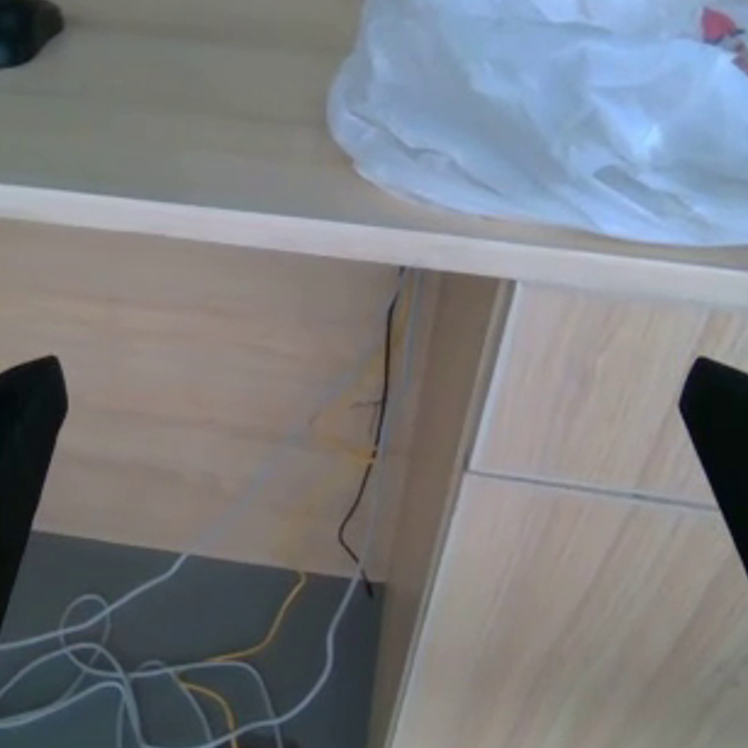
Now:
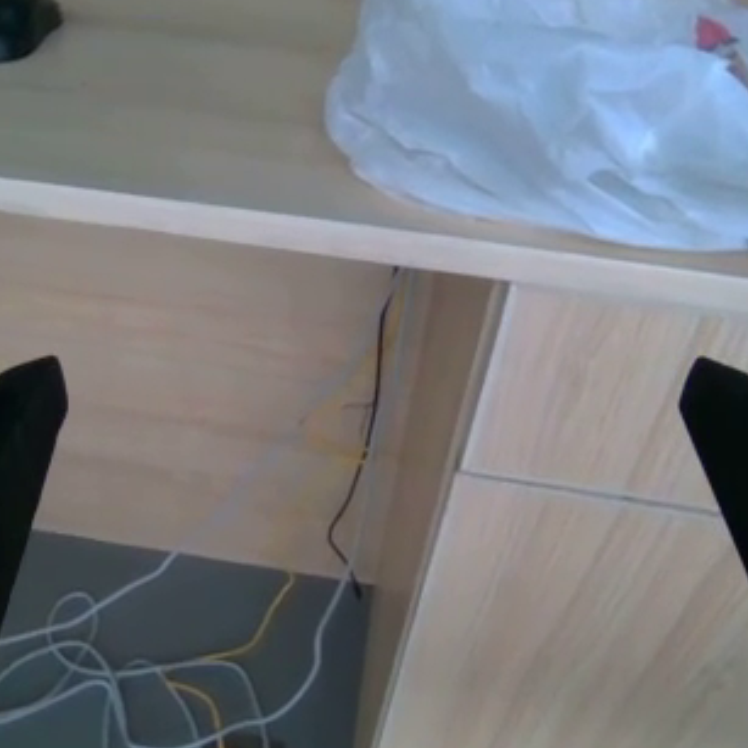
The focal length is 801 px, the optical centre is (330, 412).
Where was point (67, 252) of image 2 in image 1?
[73, 255]
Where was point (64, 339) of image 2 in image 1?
[71, 342]
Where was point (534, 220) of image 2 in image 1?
[540, 218]
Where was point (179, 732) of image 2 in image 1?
[192, 733]
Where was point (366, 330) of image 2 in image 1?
[374, 328]
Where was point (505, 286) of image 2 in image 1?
[511, 284]
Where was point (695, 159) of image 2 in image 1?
[702, 154]
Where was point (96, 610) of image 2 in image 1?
[108, 612]
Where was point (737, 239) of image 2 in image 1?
[745, 234]
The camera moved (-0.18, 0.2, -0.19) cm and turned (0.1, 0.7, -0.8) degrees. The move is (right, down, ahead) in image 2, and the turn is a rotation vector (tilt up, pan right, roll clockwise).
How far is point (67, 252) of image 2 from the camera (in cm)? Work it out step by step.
Same point in image 1: (73, 255)
Lens distortion: small
Corrected for the turn = (73, 255) rotated by (-0.1, -0.7, 0.8) degrees = (64, 252)
Parallax in x = 64 - 67 = -3 px, too small to triangulate
Depth ≈ 97.1 cm
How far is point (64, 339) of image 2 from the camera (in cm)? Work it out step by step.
Same point in image 1: (71, 342)
Lens distortion: small
Corrected for the turn = (71, 342) rotated by (-0.1, -0.7, 0.8) degrees = (61, 339)
Parallax in x = 61 - 64 = -3 px, too small to triangulate
Depth ≈ 107.0 cm
